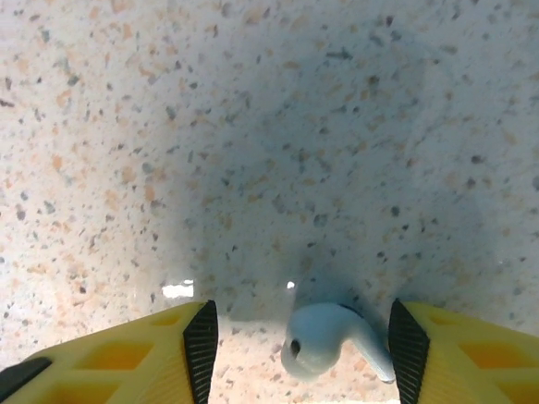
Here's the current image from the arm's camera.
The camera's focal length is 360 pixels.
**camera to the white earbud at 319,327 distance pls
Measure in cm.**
8.5 cm.

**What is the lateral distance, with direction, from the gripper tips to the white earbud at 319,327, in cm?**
0.4 cm to the right.

